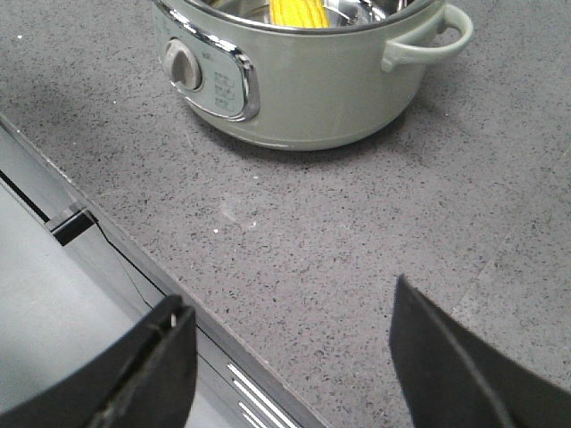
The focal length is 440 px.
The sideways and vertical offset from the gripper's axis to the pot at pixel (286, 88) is 2 millimeters left and 37 millimeters up.
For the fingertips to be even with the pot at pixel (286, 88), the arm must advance 233 millimeters.
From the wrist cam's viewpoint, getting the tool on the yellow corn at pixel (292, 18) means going up.
